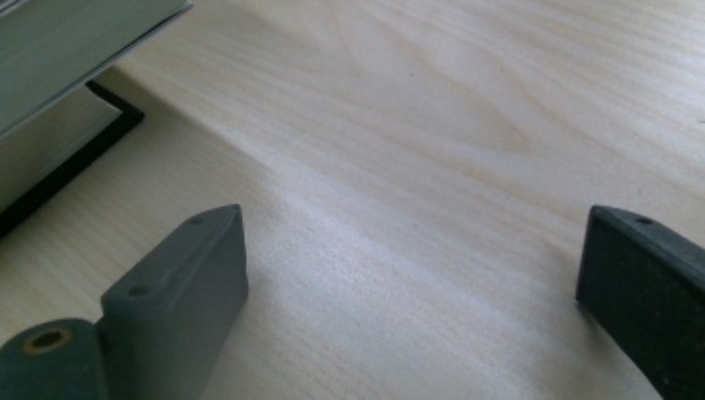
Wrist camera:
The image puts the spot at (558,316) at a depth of 3.8 inches.
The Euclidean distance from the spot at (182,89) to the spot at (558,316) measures 4.8 inches.
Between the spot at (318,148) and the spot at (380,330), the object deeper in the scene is the spot at (318,148).
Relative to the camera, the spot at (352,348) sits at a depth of 3.8 inches.
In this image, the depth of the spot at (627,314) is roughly 2.9 inches.
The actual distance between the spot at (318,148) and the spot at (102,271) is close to 2.4 inches.
